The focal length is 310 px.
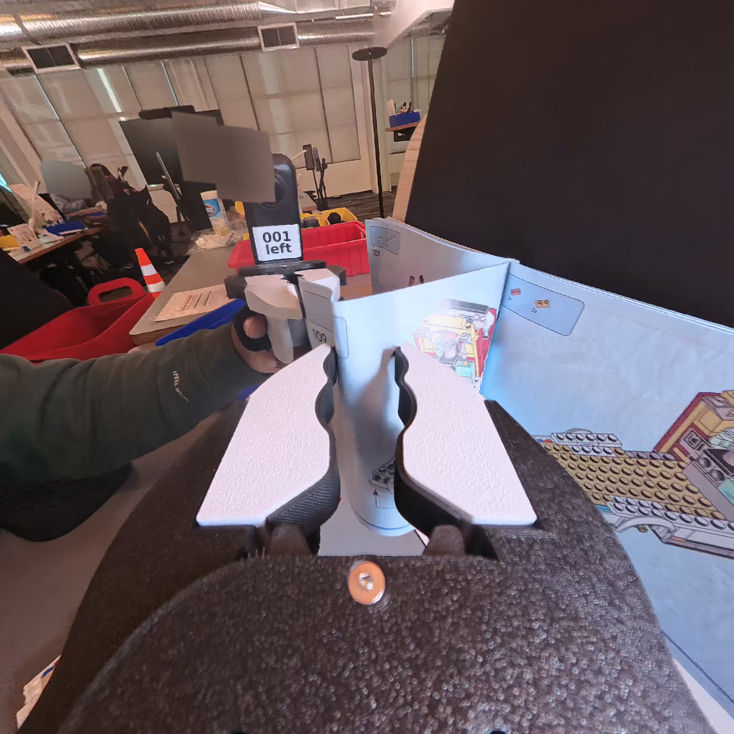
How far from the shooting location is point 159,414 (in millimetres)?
352

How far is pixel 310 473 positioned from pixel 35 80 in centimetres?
847.0

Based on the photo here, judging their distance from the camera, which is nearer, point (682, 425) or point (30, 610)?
point (682, 425)

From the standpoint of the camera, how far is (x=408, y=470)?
0.239ft

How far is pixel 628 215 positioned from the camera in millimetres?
132

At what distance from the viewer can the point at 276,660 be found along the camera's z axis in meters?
0.042

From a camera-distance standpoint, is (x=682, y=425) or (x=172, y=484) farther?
(x=682, y=425)

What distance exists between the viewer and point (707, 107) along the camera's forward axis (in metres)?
0.109

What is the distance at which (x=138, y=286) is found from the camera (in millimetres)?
1097

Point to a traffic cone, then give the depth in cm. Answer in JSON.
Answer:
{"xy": [149, 272], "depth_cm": 210.1}

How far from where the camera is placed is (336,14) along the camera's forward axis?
4721mm

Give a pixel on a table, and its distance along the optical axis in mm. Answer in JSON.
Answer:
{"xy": [190, 278], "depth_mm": 1109}

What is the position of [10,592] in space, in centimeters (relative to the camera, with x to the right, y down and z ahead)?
(-38.8, 24.5, 33.5)

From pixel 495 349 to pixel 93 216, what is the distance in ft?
17.139

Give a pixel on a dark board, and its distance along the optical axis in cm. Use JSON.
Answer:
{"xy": [576, 139], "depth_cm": 15.0}

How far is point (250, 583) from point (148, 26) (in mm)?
7039

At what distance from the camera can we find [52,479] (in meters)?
0.368

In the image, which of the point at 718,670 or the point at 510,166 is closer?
the point at 718,670

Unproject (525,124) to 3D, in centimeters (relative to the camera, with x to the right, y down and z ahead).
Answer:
(8.9, -13.7, 17.4)

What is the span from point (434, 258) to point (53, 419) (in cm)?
42.7

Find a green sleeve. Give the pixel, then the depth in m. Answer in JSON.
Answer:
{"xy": [119, 397], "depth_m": 0.343}
